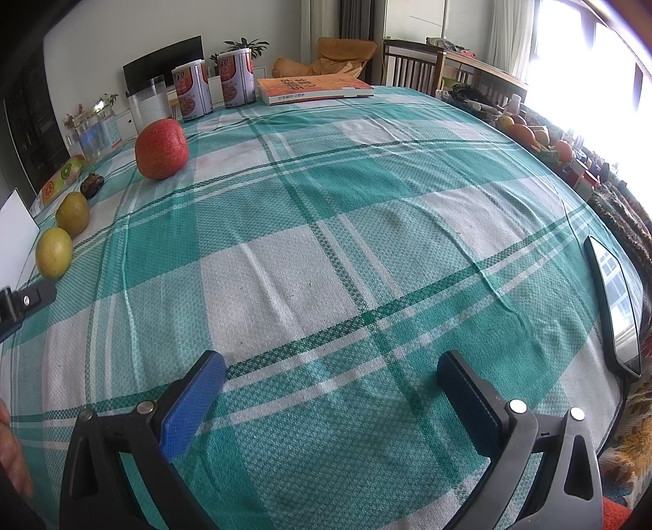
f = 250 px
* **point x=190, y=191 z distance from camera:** 19.4 cm
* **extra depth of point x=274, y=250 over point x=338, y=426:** 5.8 cm
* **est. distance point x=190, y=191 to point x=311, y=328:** 17.4 cm
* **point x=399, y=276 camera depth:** 14.2 cm
